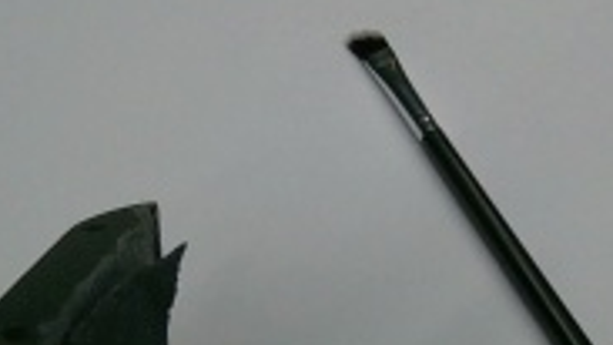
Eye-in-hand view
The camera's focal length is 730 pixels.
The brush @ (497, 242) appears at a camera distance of 19.5 cm.
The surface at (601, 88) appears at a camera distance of 23.9 cm.
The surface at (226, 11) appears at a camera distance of 26.6 cm.
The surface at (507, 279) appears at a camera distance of 19.1 cm.
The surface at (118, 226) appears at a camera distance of 9.1 cm.
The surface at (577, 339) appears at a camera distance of 17.5 cm.
